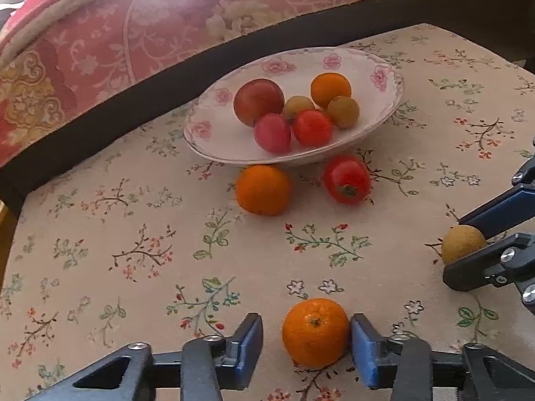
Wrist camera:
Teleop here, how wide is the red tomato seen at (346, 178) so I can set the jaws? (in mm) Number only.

29

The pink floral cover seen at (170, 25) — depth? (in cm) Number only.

29.7

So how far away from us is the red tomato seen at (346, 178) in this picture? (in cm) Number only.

20.5

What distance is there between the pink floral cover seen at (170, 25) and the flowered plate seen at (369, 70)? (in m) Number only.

0.219

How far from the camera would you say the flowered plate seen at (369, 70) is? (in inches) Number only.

11.1

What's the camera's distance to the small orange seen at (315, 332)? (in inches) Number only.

5.6

